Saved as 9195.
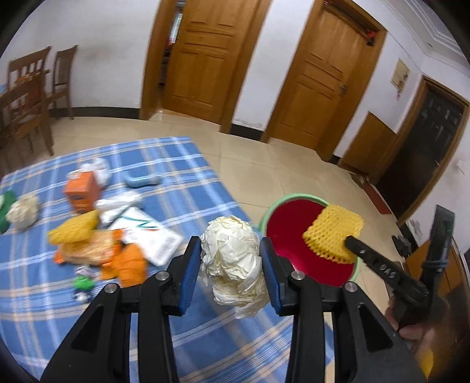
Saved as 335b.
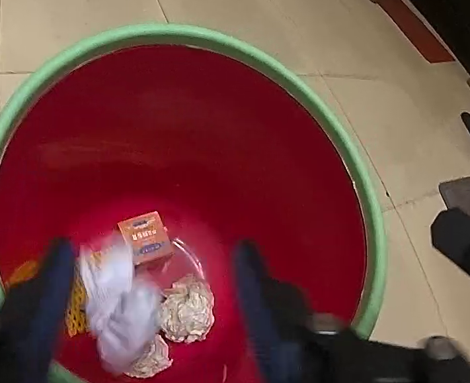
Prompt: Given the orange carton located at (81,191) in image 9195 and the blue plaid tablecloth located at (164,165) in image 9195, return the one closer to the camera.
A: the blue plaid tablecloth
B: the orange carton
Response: B

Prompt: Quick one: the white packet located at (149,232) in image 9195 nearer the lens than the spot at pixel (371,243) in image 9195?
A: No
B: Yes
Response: B

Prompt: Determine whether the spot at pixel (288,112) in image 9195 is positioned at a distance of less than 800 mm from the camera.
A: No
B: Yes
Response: A

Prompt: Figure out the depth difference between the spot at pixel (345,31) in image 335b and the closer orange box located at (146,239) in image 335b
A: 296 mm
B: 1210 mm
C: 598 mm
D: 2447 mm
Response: B

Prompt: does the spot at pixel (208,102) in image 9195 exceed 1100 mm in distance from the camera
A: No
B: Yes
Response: B

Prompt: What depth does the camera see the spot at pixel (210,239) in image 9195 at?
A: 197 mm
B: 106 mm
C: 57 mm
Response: B

